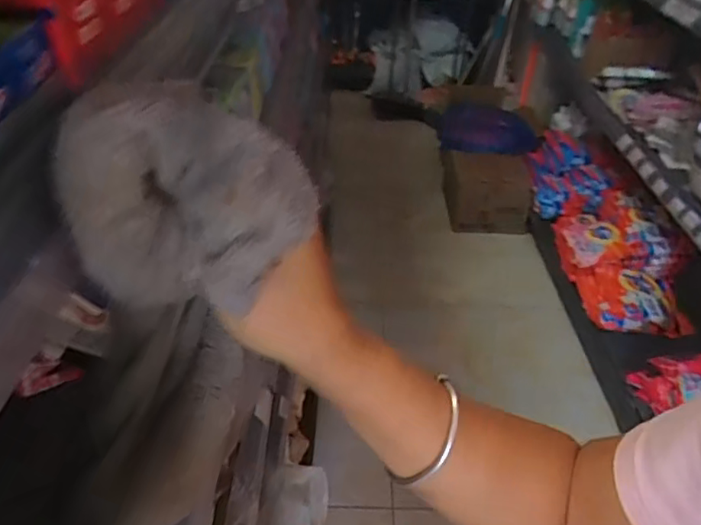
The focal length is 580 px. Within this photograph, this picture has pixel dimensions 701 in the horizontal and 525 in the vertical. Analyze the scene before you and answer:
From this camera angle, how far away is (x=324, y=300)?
262 millimetres

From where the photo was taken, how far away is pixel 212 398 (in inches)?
12.74

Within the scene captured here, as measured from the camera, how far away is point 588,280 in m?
2.063

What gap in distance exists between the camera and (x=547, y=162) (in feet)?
8.244

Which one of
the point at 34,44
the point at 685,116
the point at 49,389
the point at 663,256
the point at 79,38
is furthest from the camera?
the point at 663,256

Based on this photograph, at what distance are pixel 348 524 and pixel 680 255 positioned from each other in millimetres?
1468

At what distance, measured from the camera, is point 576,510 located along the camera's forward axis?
1.065ft

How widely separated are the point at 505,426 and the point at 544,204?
221.8 cm

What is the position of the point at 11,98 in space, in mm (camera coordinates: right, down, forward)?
(-127, -61, 216)

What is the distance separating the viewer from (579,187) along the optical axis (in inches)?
93.15

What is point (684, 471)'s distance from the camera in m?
0.272

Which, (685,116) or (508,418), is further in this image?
(685,116)

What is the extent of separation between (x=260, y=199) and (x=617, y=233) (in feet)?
6.870

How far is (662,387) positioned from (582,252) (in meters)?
0.588

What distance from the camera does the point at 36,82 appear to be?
0.753 ft

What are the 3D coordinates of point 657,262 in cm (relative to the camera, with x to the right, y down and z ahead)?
(105.8, -0.1, 199.5)

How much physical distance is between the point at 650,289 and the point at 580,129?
0.851 meters

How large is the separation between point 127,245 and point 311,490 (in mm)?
1124

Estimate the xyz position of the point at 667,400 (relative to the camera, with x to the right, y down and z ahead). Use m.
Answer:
(0.841, 0.368, 1.536)

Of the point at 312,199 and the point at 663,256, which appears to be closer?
the point at 312,199

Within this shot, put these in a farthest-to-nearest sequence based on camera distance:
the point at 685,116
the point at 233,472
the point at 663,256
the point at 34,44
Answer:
the point at 663,256
the point at 685,116
the point at 233,472
the point at 34,44

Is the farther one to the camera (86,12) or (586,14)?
(586,14)

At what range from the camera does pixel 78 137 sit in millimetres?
211
